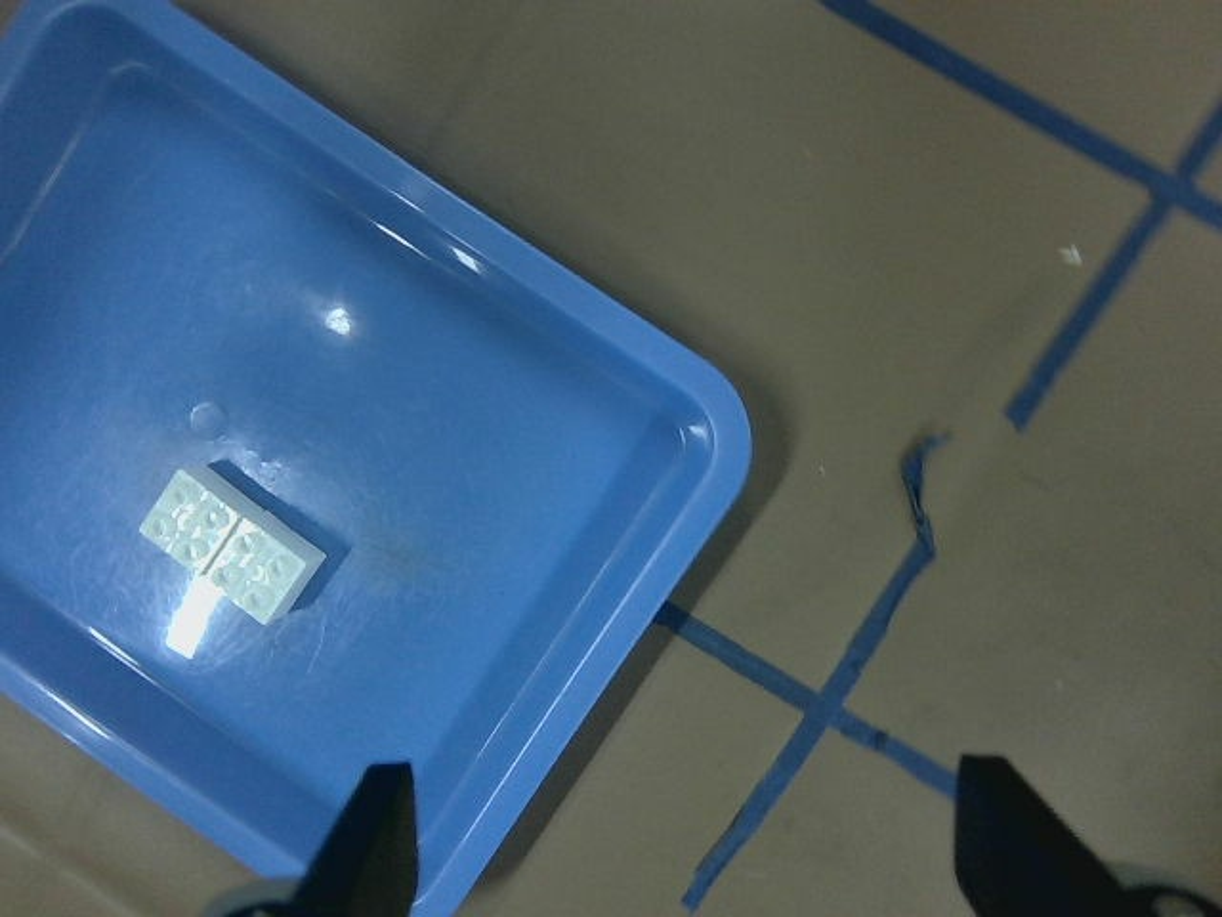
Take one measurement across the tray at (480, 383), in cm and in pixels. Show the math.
Physical size ≈ 26.6 cm
Edge pixels: (57, 732), (428, 178)
Apparent size = √((428 - 57)² + (732 - 178)²) = 667 px
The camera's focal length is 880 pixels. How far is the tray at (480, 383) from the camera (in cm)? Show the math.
Distance = focal length × physical size / apparent size = 880 × 26.6 / 667 = 35.1 cm
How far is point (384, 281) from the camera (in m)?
0.36
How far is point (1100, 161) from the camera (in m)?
0.33
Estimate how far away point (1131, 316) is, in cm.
33.2
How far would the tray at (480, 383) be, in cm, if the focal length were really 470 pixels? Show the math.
Distance = focal length × physical size / apparent size = 470 × 26.6 / 667 = 18.7 cm
